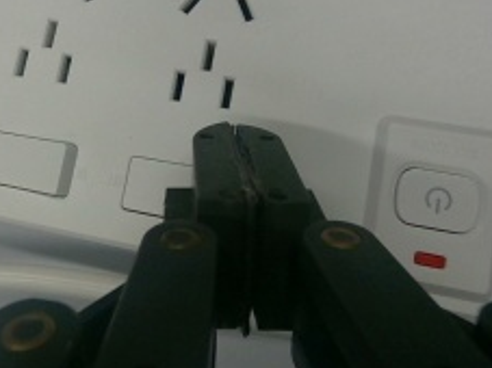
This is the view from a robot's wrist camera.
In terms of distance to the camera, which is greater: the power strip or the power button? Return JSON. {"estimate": "power strip"}
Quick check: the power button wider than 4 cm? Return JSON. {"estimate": false}
